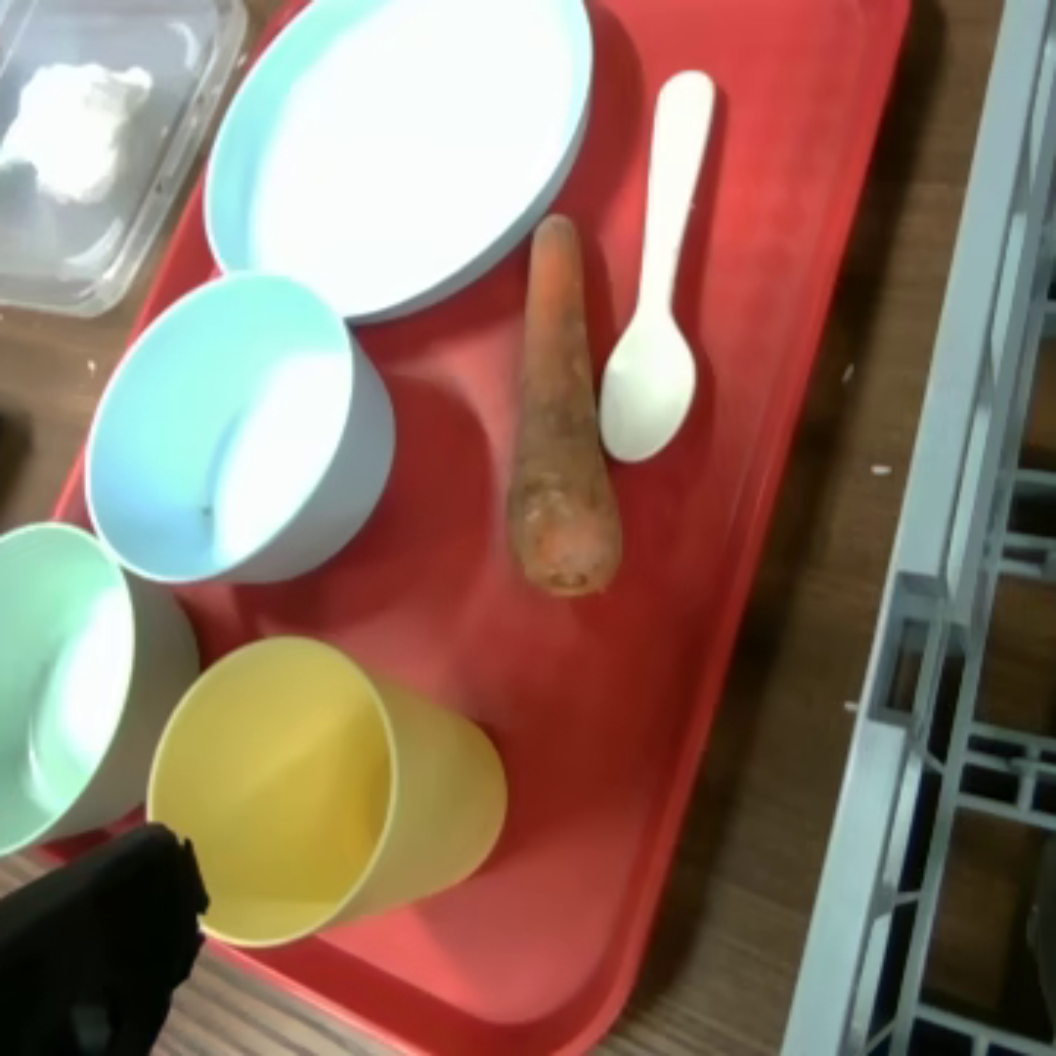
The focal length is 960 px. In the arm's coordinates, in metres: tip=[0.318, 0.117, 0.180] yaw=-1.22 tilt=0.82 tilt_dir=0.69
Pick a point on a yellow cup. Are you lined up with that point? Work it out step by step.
Yellow cup: at (330, 781)
Spot straight below the gripper: (837, 865)
Offset right in the picture ≈ -0.151 m
Offset up in the picture ≈ 0.023 m
Picture right, in the arm's axes = (cos(yaw), sin(yaw)) = (cos(-1.22), sin(-1.22)) = (0.344, -0.939)
Picture up, in the arm's axes = (-sin(yaw), cos(yaw)) = (0.939, 0.344)
Move = offset right × picture right + offset up × picture up = -0.151 × (0.344, -0.939) + 0.023 × (0.939, 0.344) = (-0.030, 0.150) m
Target = tip + move = (0.318, 0.117) + (-0.030, 0.150) = (0.288, 0.267) m
Distance to move = √((-0.030)² + 0.150²) = 0.153 m
Lined up (within 0.02 m)? 0.153 ≥ 0.02, so no
